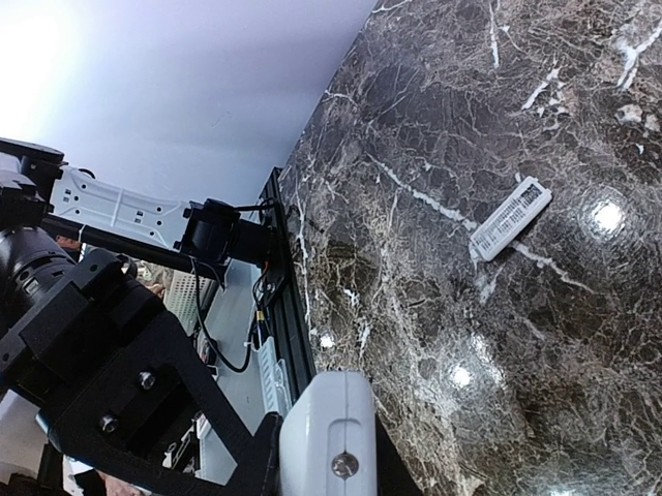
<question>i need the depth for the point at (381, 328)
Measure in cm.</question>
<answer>Approximately 27.8 centimetres.</answer>
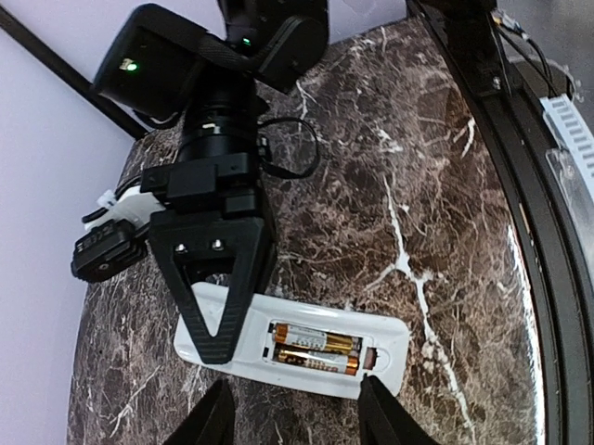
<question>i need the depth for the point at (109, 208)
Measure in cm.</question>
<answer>Approximately 18.3 centimetres.</answer>
